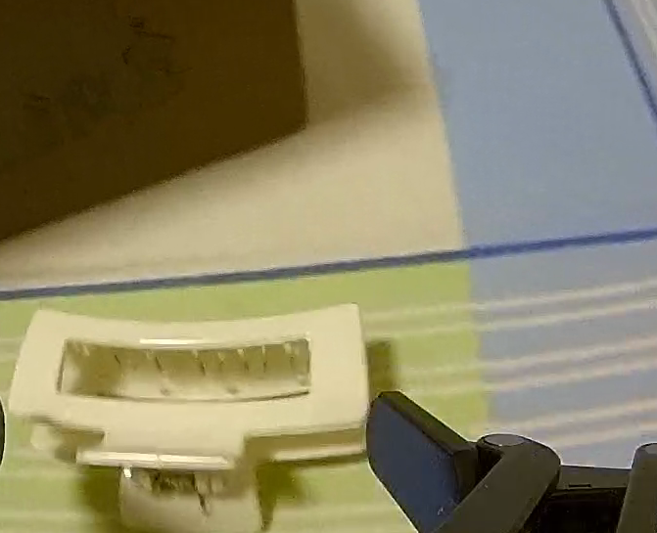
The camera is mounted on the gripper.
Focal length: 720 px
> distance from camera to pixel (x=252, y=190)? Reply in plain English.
Roughly 21.9 cm.
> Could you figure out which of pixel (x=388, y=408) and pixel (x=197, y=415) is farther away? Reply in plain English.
Pixel (x=197, y=415) is deeper.
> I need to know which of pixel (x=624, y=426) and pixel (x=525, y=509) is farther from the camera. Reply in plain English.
Pixel (x=624, y=426).
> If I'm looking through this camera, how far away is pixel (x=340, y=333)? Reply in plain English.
Maybe 17.1 cm.
